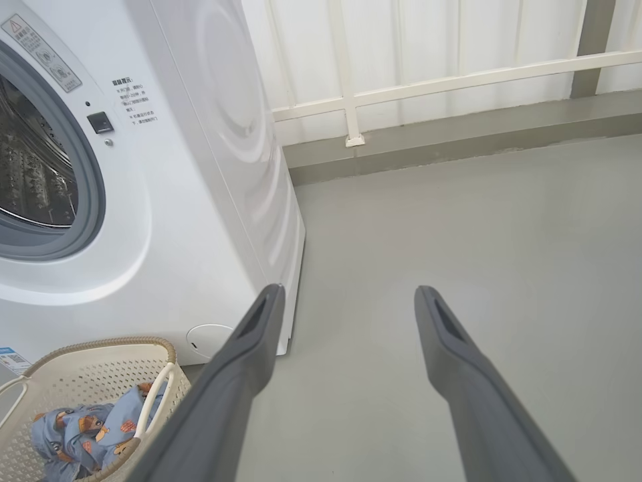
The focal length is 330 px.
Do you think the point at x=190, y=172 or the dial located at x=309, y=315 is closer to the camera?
not visible

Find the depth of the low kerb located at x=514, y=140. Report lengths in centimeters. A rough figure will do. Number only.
102

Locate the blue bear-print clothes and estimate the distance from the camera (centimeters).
x=79, y=435, 47 cm

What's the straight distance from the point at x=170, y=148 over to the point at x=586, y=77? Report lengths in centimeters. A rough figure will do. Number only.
140

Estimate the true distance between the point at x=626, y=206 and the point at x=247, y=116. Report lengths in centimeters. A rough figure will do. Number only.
85

